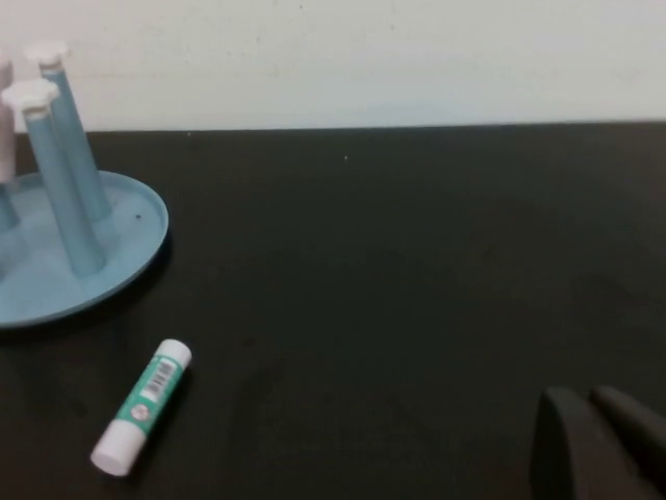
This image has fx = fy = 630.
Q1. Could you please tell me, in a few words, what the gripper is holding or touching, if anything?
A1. Nothing that can be seen

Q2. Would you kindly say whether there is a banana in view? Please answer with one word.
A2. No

Q3. I'm trying to tell which is farther from the camera, pixel (506, 418) or pixel (369, 48).
A3. pixel (369, 48)

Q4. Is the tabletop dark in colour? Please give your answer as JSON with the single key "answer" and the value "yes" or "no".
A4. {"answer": "yes"}

Q5. Determine whether pixel (41, 338) or pixel (185, 446) is closer to the camera.
A5. pixel (185, 446)

Q6. Range to the stand at (126, 251)? Use millimetres.
A6. 433

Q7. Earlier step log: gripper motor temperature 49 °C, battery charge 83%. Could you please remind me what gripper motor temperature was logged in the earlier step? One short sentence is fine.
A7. The gripper motor temperature was logged as 49 °C.

